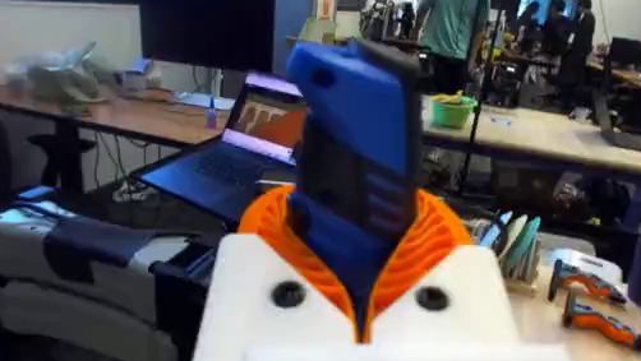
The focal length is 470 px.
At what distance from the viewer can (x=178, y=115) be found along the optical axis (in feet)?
5.79

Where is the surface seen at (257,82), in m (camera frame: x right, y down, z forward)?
(-0.157, -0.247, 1.177)

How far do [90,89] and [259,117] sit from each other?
97.3 centimetres

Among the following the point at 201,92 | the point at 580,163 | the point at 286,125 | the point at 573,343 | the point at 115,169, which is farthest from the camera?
the point at 115,169

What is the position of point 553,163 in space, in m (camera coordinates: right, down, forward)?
(0.985, -0.070, 1.908)

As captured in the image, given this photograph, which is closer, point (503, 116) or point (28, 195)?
point (28, 195)

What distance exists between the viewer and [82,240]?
397 millimetres

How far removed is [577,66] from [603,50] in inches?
44.18

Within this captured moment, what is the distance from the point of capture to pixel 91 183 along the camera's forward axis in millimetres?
2489

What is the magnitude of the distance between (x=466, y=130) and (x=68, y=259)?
6.074 ft

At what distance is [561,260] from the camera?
30.58 inches

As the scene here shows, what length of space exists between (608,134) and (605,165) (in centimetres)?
47.4

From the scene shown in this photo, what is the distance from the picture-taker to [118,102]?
1814 millimetres

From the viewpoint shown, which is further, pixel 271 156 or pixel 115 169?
pixel 115 169

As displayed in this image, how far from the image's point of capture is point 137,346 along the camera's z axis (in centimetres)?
40.5

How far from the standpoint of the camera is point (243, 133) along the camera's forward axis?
1.17 metres

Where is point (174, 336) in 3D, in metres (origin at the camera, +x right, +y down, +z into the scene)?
(-0.115, 0.123, 0.381)

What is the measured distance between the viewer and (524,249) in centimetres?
71.8

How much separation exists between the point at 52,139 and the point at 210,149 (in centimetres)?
98.0

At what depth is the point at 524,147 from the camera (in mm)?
1911

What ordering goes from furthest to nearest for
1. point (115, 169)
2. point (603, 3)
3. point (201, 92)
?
point (603, 3), point (115, 169), point (201, 92)

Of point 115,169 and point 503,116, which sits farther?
point 115,169

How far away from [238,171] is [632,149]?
1.94 m
